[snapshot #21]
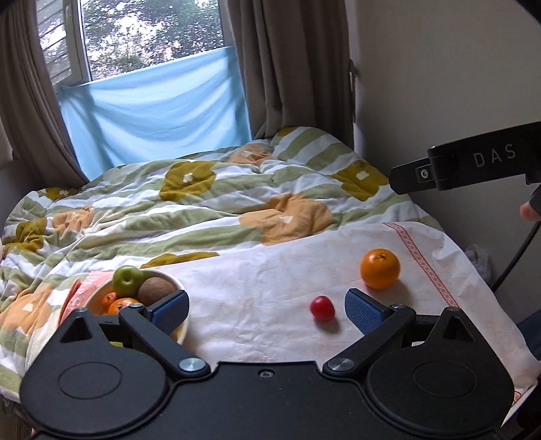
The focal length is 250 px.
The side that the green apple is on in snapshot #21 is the left.
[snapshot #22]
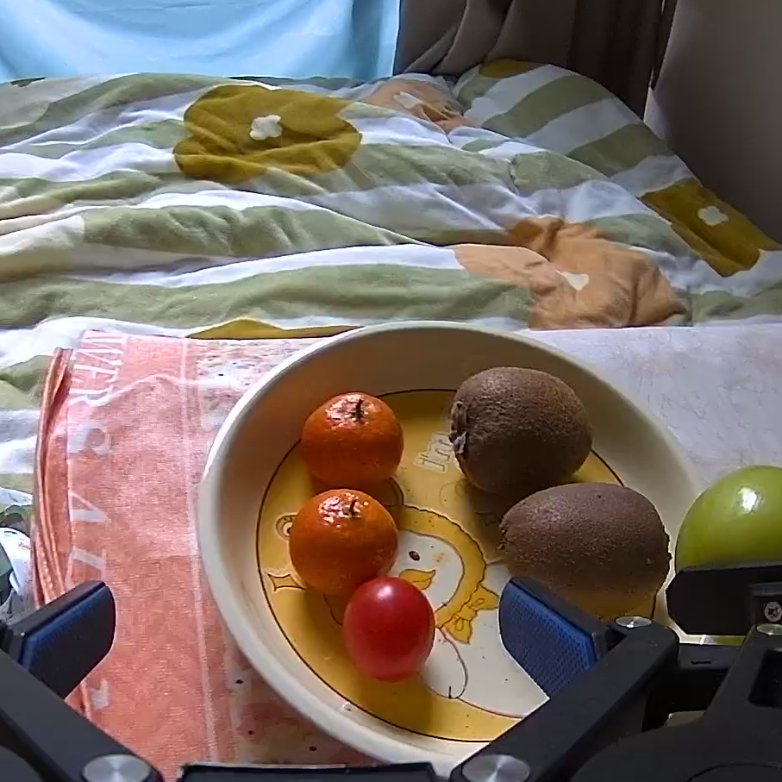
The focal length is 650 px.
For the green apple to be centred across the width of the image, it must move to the left.
